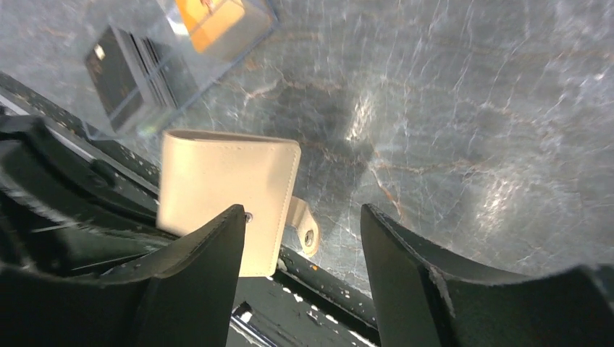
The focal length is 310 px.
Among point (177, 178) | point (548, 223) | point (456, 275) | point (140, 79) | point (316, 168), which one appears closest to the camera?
point (456, 275)

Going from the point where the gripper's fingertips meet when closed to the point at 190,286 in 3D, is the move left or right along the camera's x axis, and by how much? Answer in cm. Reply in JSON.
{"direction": "left", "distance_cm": 2.8}

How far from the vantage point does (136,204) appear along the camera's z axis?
18.1 cm

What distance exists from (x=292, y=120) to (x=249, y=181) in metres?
0.099

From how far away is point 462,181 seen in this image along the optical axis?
0.207m

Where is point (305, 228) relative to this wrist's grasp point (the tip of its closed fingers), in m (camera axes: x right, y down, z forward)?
(0.001, 0.016, 0.045)

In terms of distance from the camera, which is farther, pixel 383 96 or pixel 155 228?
pixel 383 96

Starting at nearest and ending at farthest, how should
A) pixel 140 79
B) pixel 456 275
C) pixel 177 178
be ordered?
pixel 456 275, pixel 177 178, pixel 140 79

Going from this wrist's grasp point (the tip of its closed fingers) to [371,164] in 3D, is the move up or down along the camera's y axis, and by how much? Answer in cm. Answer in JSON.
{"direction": "up", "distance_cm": 2.5}

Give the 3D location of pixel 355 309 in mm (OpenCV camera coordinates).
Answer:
(41, 113, 260)

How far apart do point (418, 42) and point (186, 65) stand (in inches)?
8.54

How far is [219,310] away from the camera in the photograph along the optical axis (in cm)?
10.3

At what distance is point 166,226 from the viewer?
0.582 feet

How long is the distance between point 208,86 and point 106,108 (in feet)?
0.340

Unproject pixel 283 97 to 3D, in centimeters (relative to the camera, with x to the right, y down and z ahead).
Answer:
(-1.8, -6.5, 26.2)

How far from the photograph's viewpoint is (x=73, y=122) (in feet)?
1.342

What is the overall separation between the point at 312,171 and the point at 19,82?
0.495 m

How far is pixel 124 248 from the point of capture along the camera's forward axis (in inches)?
6.56

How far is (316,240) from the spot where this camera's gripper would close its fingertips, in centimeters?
4.6

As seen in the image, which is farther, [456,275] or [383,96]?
[383,96]

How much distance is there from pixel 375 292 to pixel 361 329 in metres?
0.160

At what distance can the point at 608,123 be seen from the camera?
172mm

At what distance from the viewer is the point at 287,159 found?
0.584 feet

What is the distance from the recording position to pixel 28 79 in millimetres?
446

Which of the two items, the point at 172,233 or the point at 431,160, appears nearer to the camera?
the point at 172,233

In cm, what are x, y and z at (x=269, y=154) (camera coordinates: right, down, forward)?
(-2.0, -1.1, 17.3)

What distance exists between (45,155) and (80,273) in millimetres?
66
